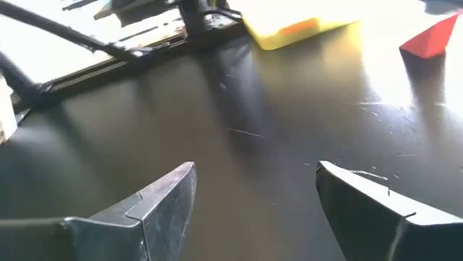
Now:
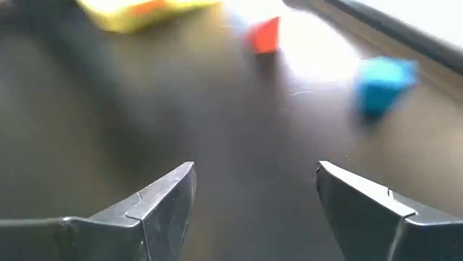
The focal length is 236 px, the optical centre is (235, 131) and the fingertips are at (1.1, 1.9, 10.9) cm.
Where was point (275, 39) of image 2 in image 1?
[446, 41]
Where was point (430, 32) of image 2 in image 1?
out of view
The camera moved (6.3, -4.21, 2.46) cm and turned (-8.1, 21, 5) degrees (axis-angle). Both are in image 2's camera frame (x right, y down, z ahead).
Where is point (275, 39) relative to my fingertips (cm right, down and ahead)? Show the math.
In image 1: (446, 41)
Lens distortion: small
With the camera's turn undone = (446, 41) rotated by (8.1, -21, -5) degrees = (324, 12)
Disparity in x = 324 - 275 = 49 px
Pixels from centre = 324 - 235 = 89 px
Depth = (focal length * move right - pixels from centre * move ahead) / disparity = (236 * 6.3 - 89 * 2.46) / 49 = (1486.8 - 218.94) / 49 = 1267.86 / 49 = 25.9 cm
Right of the camera = (x - centre x) * depth / focal length = (275 - 235) * 25.9 / 236 = 4.4 cm
Down from the camera = (y - centre y) * depth / focal length = (39 - 131) * 25.9 / 236 = -10.1 cm
From the fingertips = (right, down, depth) - fingertips = (4.4, -10.1, 25.9) - (1.1, 1.9, 10.9) = (3.3, -12.0, 15.0) cm
Between the fingers? no
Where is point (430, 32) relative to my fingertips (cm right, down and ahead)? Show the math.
In image 1: out of view, so can't triangulate
Estimated depth: about 23.0 cm
Right of the camera: about 19.3 cm
Down from the camera: about -9.8 cm
From the fingertips = (right, down, depth) - fingertips = (19.3, -9.8, 23.0) - (1.1, 1.9, 10.9) = (18.2, -11.7, 12.1) cm
Between the fingers? no
